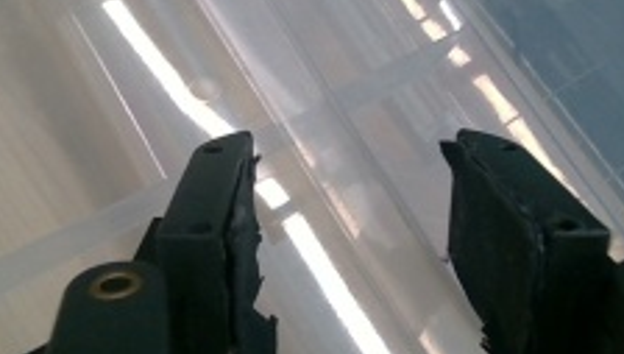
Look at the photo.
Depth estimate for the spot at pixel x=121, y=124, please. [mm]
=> about 283 mm
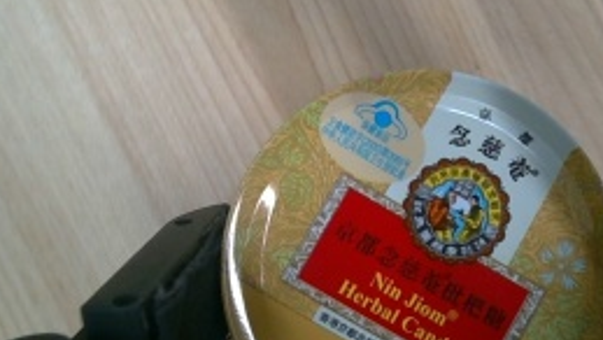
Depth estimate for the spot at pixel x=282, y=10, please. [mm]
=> about 113 mm
